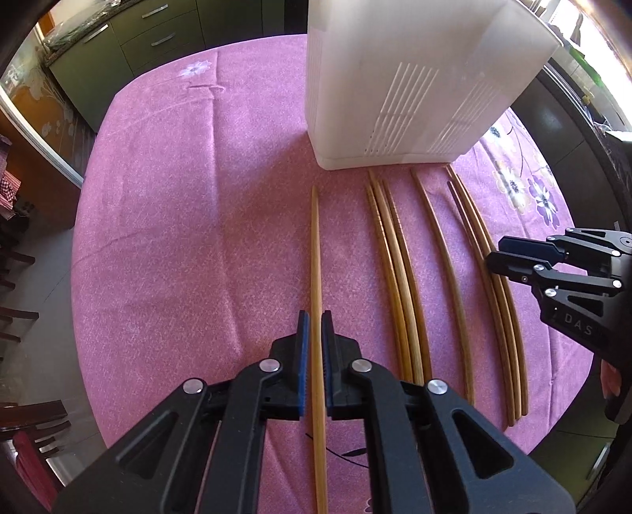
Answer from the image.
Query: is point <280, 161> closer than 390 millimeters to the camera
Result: yes
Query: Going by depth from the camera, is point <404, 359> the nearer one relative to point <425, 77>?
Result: no
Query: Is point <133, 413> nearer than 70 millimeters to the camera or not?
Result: no
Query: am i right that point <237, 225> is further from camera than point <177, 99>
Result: no
